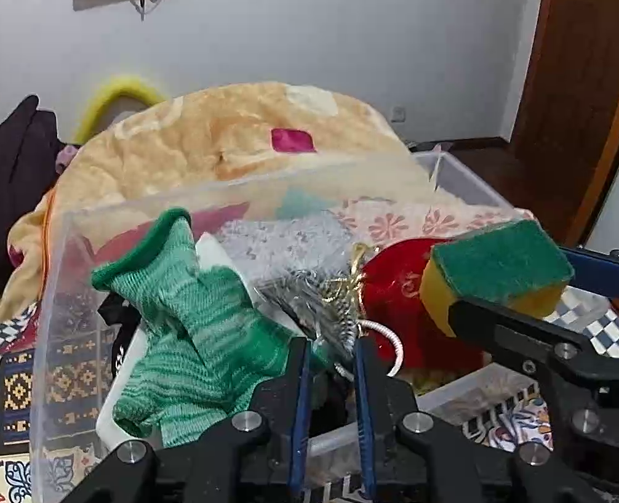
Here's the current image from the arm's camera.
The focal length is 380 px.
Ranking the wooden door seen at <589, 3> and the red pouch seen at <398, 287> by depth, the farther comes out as the wooden door.
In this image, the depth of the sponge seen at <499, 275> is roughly 13.1 cm.
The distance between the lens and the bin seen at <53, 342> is 12.6 cm.
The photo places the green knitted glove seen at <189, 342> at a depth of 11.8 cm.
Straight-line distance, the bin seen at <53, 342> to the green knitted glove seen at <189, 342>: 6.7 cm.
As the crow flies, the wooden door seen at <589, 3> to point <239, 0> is 171.4 cm.
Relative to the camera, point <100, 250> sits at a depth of 20.4 cm.
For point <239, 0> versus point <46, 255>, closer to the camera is point <46, 255>.
